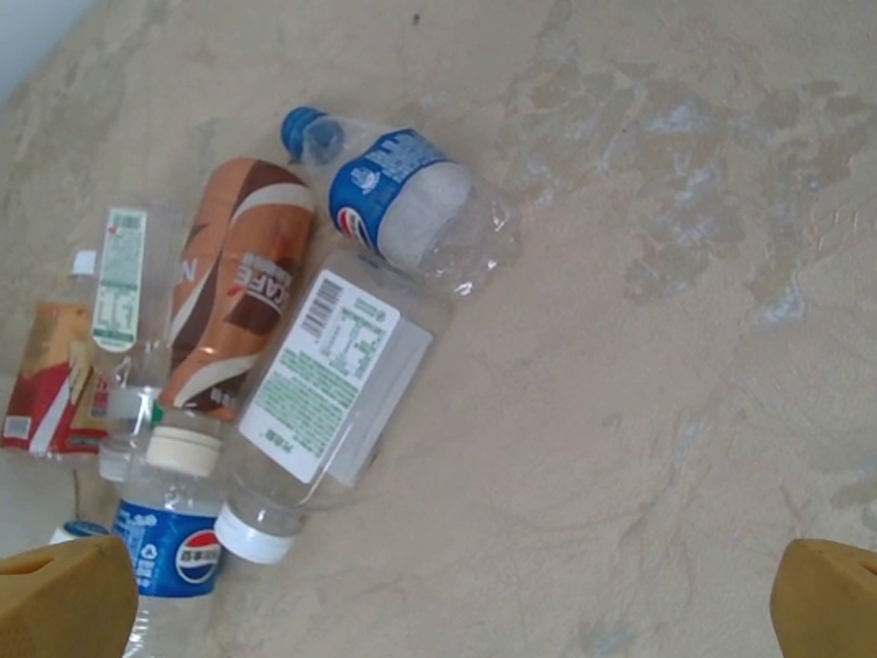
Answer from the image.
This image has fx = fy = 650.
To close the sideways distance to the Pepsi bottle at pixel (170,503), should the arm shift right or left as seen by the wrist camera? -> left
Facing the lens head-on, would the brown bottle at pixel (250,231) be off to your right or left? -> right
